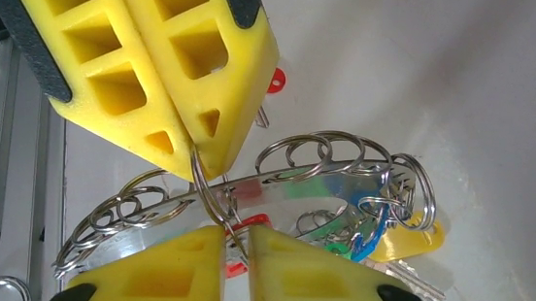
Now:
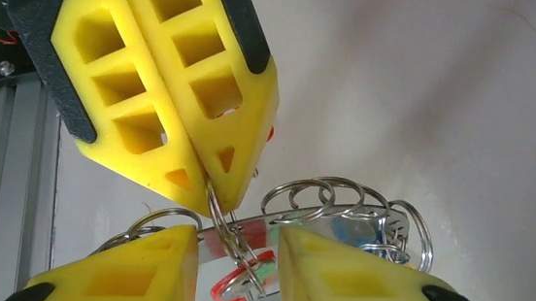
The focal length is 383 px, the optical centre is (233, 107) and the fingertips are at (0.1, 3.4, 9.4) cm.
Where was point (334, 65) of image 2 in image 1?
[350, 10]
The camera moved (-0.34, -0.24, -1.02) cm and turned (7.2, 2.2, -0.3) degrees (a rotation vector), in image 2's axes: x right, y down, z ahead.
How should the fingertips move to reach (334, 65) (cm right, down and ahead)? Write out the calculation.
In image 1: (350, 10)
Lens distortion: small
Corrected for the turn = (350, 10) rotated by (-7.2, -2.2, 0.3) degrees = (332, 61)
Parallax in y = 61 - 65 = -4 px, too small to triangulate
Depth by eye ≈ 32.3 cm
Right of the camera = (x - centre x) * depth / focal length = (334 - 233) * 32.3 / 383 = 8.5 cm
Down from the camera = (y - centre y) * depth / focal length = (65 - 107) * 32.3 / 383 = -3.5 cm
Offset = (right, down, depth) - fingertips = (8.5, -3.5, 32.3) - (0.1, 3.4, 9.4) = (8.4, -6.9, 22.9) cm
Would closing now pinch that exact spot? no
